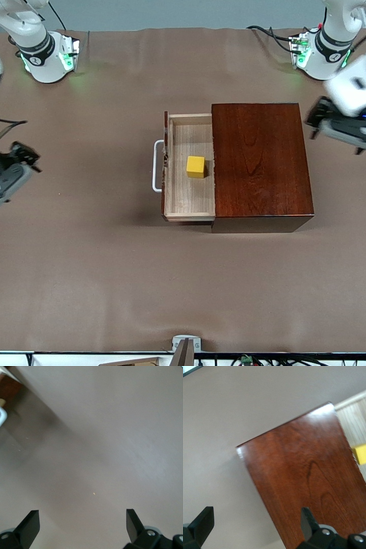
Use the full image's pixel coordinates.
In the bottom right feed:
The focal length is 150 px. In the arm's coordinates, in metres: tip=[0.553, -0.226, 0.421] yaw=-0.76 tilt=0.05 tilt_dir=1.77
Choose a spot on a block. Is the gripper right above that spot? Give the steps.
Block: at (365, 453)
Where the gripper would land: (265, 478)
Gap right in the picture ≈ 0.298 m
Gap up in the picture ≈ 0.053 m
Picture right, in the arm's axes = (cos(yaw), sin(yaw)) = (cos(-0.76), sin(-0.76)) = (0.725, -0.689)
Picture up, in the arm's axes = (-sin(yaw), cos(yaw)) = (0.689, 0.725)
Move = gap right · picture right + gap up · picture up = 0.298 · (0.725, -0.689) + 0.053 · (0.689, 0.725) = (0.253, -0.167) m
New position = tip + move = (0.553, -0.226) + (0.253, -0.167) = (0.806, -0.393) m
Distance to move = √(0.253² + (-0.167)²) = 0.303 m
Lined up (within 0.02 m)? 0.303 ≥ 0.02, so no
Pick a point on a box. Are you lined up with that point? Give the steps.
Box: at (307, 473)
Where the gripper would land: (265, 478)
Gap right in the picture ≈ 0.104 m
Gap up in the picture ≈ 0.011 m
Picture right, in the arm's axes = (cos(yaw), sin(yaw)) = (cos(-0.76), sin(-0.76)) = (0.725, -0.689)
Picture up, in the arm's axes = (-sin(yaw), cos(yaw)) = (0.689, 0.725)
Move = gap right · picture right + gap up · picture up = 0.104 · (0.725, -0.689) + 0.011 · (0.689, 0.725) = (0.083, -0.064) m
New position = tip + move = (0.553, -0.226) + (0.083, -0.064) = (0.636, -0.290) m
Distance to move = √(0.083² + (-0.064)²) = 0.105 m
Lined up (within 0.02 m)? 0.105 ≥ 0.02, so no
